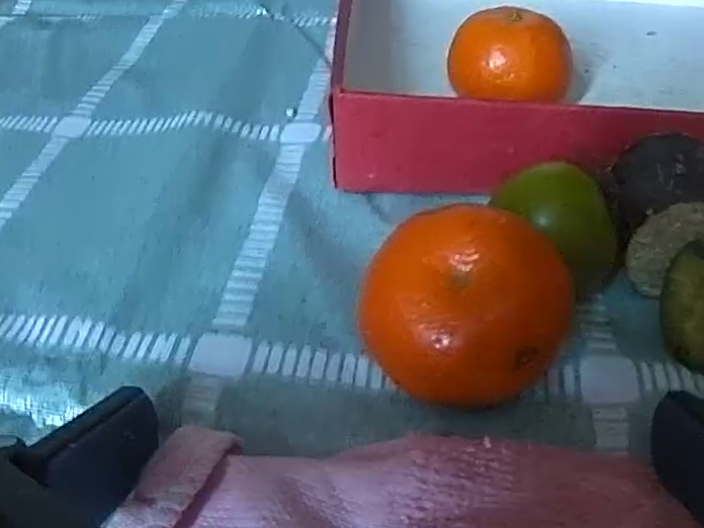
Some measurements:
Could you tell me the width of the orange near (463, 293)?
[A] 0.024 m
[B] 0.007 m
[C] 0.043 m
[D] 0.013 m
C
Identify the one closer to the camera: the pink cloth near (413, 522) or the orange near (463, 293).
[A] the pink cloth
[B] the orange
A
